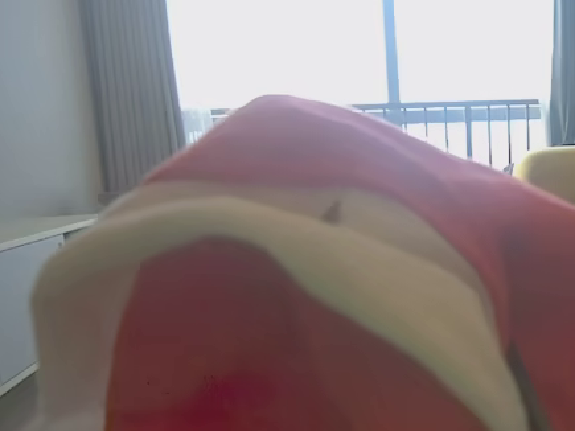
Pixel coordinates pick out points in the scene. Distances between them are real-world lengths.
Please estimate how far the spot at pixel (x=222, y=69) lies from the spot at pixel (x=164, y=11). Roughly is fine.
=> ~0.4 metres
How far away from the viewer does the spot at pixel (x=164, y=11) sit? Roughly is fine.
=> ~3.4 metres
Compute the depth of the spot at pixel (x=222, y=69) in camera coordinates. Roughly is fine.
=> ~3.7 metres
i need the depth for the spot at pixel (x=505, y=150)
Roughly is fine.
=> ~3.6 metres
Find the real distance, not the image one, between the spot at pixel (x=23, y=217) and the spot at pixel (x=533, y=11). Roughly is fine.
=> ~2.7 metres
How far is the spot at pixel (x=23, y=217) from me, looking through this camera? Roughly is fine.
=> ~2.7 metres
